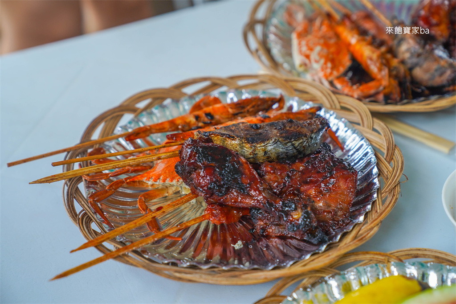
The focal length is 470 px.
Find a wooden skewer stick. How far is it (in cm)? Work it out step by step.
Pixel: (132, 245)
Opposite edges: (50, 280), (209, 215)
Size in the image = √((209 - 50)² + (280 - 215)²) = 172 px
Physical size ≈ 11.4 cm
Depth = focal length × physical size / size in the image = 470 × 11.4 / 172 = 31.2 cm
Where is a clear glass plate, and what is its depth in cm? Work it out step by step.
Pixel: (238, 233)
Opposite edges: (105, 213), (376, 183)
Size in the image = √((376 - 105)² + (213 - 183)²) = 273 px
Physical size ≈ 20.8 cm
Depth = focal length × physical size / size in the image = 470 × 20.8 / 273 = 35.8 cm
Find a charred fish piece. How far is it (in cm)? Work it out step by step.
Pixel: (269, 138)
Opposite edges: (195, 137), (320, 136)
Size in the image = √((320 - 195)² + (137 - 136)²) = 125 px
Physical size ≈ 9.6 cm
Depth = focal length × physical size / size in the image = 470 × 9.6 / 125 = 36.1 cm
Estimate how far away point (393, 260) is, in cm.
31.8
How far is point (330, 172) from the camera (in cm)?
34.8
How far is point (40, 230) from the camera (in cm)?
39.6
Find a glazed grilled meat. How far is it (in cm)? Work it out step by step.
Pixel: (242, 191)
Opposite edges: (179, 153), (323, 241)
Size in the image = √((323 - 179)² + (241 - 153)²) = 169 px
Physical size ≈ 11.9 cm
Depth = focal length × physical size / size in the image = 470 × 11.9 / 169 = 33.1 cm
